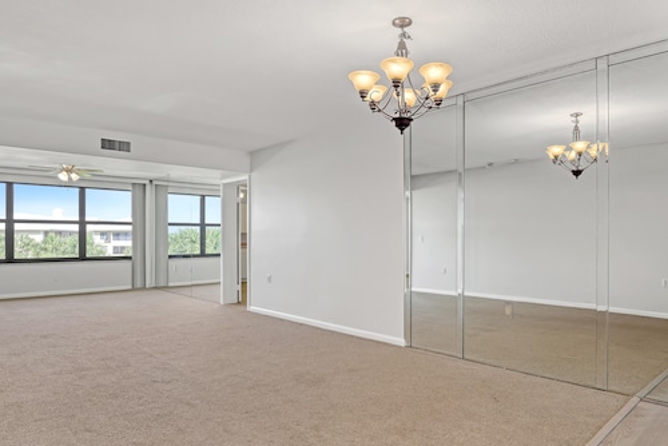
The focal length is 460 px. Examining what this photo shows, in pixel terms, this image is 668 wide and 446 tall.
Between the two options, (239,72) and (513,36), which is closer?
(513,36)

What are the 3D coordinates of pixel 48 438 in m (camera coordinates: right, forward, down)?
(-1.75, 2.91, 1.33)

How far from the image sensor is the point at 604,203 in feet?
12.0

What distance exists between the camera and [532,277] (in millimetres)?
4109

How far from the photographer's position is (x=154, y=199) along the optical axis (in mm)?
10559

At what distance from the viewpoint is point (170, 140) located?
688cm

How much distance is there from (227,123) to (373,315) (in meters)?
3.03

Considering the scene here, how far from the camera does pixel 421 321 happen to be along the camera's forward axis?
16.5 ft

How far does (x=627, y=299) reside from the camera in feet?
11.6

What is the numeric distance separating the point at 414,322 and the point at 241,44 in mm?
3294

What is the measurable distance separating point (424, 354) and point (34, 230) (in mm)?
8348

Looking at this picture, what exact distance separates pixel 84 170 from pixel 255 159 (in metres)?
3.67

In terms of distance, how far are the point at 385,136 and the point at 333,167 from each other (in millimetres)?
957

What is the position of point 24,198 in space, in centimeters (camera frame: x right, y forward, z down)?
(-594, 929, -46)

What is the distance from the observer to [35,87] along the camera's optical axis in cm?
461

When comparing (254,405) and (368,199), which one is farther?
(368,199)

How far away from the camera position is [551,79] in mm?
3935

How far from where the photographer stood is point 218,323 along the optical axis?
6.59m

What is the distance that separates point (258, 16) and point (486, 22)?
1.52 meters

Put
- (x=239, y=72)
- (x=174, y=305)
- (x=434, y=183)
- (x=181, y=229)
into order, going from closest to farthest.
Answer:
(x=239, y=72)
(x=434, y=183)
(x=174, y=305)
(x=181, y=229)

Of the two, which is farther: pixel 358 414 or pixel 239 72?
pixel 239 72

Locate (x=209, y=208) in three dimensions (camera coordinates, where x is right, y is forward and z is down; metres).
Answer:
(-2.74, 10.39, -0.30)

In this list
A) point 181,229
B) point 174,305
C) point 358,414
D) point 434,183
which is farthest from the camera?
point 181,229
